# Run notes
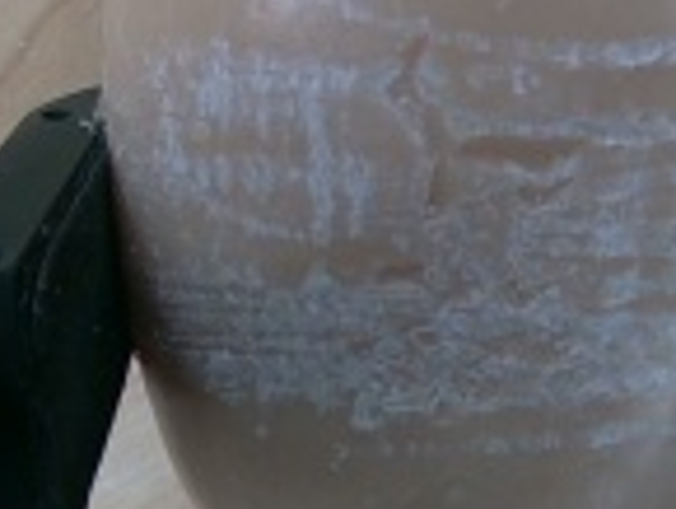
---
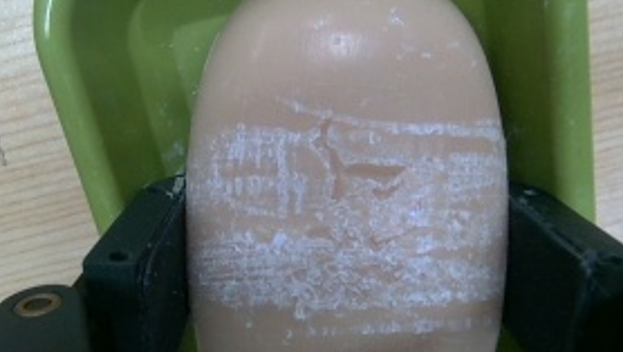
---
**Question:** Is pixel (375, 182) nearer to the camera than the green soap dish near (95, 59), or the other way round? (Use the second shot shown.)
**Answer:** Pixel (375, 182)

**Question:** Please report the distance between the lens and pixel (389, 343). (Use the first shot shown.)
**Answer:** 2.8 inches

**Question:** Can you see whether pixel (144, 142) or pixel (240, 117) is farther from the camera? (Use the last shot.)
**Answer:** Pixel (144, 142)

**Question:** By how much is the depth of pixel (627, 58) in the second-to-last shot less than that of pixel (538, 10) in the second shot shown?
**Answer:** 0.9 inches

